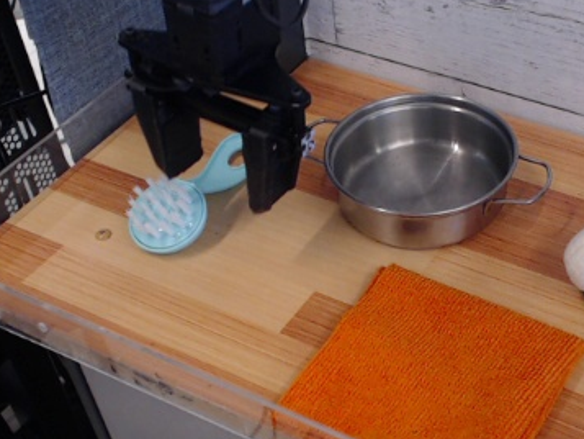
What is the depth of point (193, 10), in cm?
41.4
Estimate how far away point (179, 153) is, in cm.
49.2
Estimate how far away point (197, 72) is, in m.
0.436
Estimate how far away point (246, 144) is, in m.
0.444
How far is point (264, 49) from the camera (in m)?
0.452
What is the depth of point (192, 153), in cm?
50.2
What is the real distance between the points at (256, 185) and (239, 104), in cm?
3.8
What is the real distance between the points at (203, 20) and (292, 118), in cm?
5.5
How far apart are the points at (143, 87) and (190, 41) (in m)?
0.046
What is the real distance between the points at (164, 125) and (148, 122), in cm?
0.8
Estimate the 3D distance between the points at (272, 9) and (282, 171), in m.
0.075
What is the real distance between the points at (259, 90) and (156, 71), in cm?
6.1
